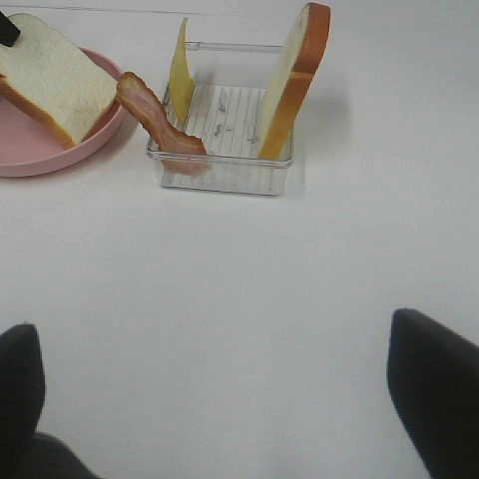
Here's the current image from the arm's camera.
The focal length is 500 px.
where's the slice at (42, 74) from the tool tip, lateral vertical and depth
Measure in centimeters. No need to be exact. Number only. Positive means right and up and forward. (-15, 3, 42)
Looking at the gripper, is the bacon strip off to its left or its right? left
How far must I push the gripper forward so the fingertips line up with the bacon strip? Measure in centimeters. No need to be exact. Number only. 35
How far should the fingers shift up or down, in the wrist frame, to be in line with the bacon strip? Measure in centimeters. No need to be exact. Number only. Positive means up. 2
